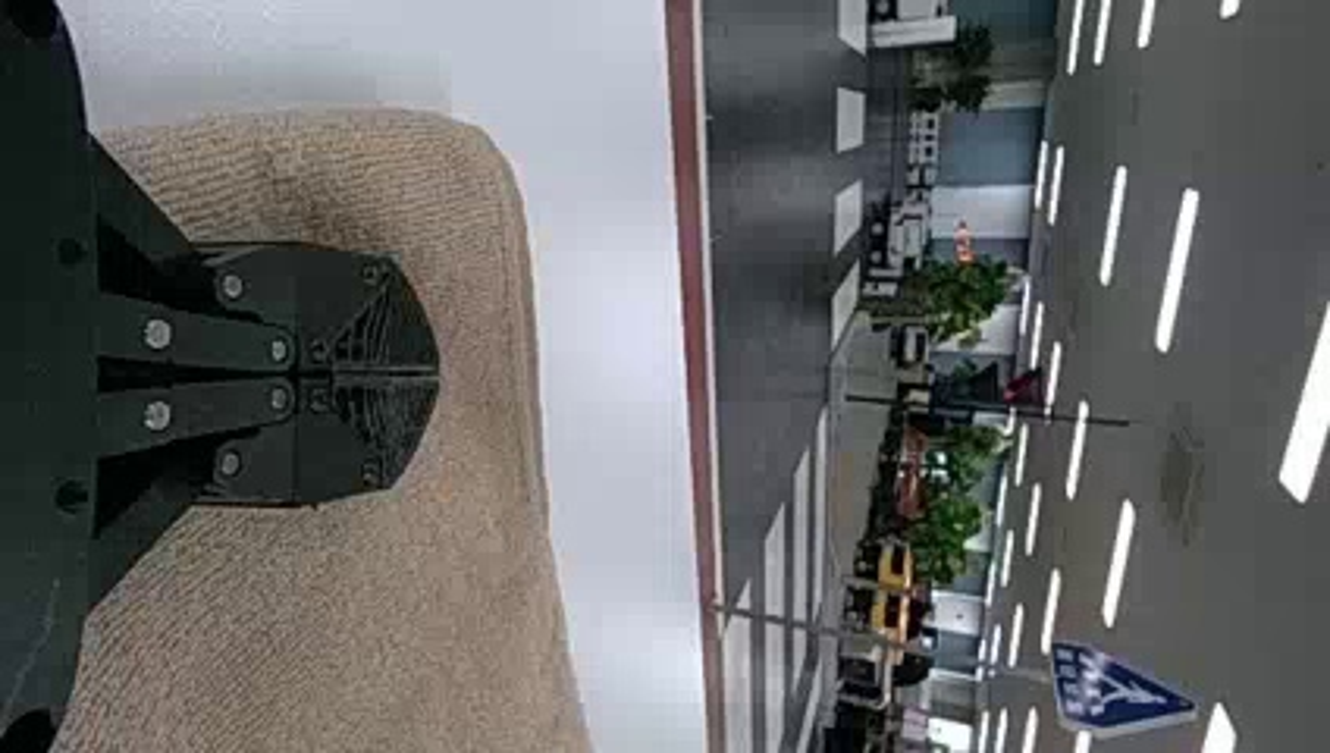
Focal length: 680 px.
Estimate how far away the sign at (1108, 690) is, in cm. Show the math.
Actual size ≈ 44.7 cm
Endpoints: (1055, 690), (1174, 690)
Size in pixels = 1174 − 1055 = 119 px
Distance from the camera = focal length × actual size / size in pixels = 680 × 44.7 / 119 = 255.4 cm
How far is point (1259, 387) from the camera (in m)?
3.82
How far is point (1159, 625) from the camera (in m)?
4.98
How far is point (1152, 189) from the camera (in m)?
6.17
